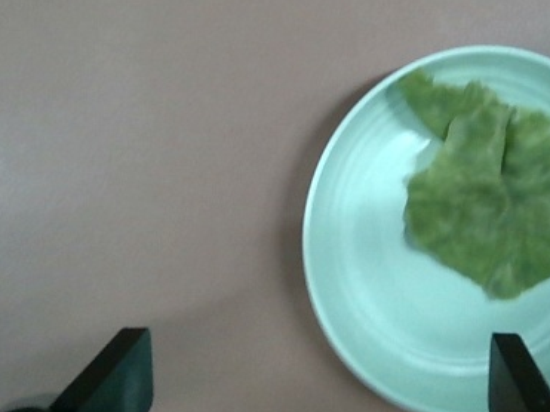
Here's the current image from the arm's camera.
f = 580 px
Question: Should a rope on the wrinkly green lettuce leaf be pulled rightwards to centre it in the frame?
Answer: no

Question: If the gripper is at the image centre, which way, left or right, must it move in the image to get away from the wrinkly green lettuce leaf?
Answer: left

